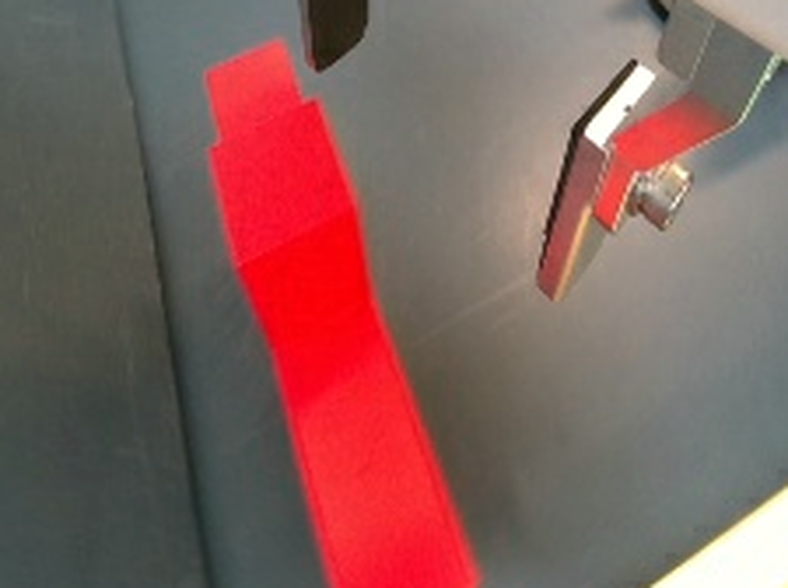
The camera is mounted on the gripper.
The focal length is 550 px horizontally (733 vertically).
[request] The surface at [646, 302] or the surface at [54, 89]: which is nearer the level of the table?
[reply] surface at [646, 302]
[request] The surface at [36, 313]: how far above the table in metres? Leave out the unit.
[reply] 0.045
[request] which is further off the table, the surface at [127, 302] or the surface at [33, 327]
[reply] surface at [33, 327]
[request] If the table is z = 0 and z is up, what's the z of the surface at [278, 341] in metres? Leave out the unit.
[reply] 0.070
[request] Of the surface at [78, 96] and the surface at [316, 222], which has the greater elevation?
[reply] surface at [316, 222]
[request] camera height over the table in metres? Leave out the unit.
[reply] 0.203
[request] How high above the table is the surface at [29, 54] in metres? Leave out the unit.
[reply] 0.043
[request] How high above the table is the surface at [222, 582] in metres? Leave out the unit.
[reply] 0.000
